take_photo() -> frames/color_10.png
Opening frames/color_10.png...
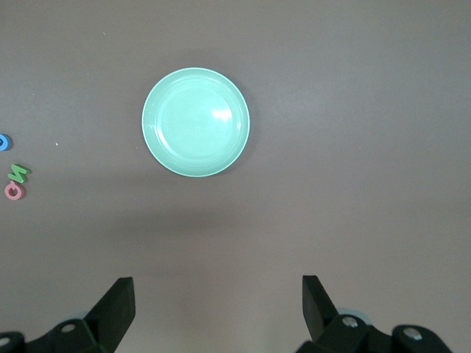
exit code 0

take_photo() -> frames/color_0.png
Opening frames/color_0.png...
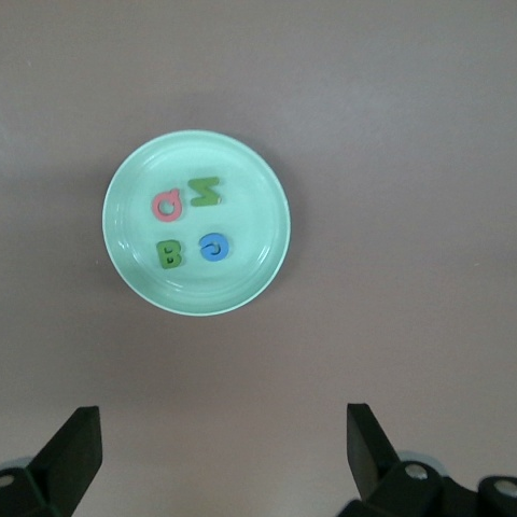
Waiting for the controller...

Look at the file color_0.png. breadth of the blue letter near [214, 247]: 3 cm
